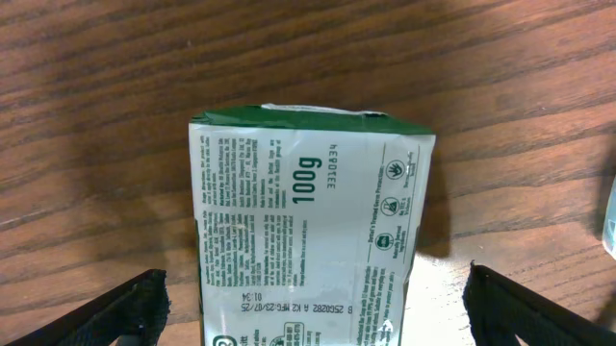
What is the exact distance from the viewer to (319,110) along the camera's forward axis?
0.088 metres

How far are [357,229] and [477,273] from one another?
4.4cm

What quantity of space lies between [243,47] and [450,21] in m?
0.060

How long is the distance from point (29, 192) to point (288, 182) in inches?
3.54

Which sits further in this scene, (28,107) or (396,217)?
(28,107)

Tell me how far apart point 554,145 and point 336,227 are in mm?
79

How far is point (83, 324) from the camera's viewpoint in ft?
0.214

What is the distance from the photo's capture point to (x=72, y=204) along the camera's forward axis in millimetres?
99

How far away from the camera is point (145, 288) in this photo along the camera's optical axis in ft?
0.274

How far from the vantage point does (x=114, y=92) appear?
0.091m

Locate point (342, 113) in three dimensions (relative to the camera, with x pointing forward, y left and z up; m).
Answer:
(0.086, -0.008, 0.016)

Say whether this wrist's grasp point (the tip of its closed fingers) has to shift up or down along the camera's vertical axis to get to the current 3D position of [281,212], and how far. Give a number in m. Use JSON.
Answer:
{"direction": "up", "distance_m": 0.025}

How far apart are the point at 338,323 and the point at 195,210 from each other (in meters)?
0.045

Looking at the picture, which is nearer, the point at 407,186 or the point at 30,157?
the point at 407,186

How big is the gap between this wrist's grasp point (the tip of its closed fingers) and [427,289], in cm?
4.5

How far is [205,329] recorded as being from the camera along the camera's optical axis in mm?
79

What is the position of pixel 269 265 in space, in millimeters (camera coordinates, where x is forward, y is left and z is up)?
(74, 10, -22)

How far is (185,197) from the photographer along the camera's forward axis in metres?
0.099

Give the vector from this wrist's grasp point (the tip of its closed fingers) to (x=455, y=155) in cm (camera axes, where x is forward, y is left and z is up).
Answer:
(0.3, -4.6, 4.0)

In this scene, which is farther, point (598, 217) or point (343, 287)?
point (598, 217)

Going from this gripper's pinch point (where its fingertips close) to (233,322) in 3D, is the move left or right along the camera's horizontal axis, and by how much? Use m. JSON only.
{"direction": "left", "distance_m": 0.018}

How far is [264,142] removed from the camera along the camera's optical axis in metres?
0.067

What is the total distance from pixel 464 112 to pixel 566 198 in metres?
0.047

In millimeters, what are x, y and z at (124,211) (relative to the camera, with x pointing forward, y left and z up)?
(100, 60, -12)

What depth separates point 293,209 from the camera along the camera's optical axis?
70mm
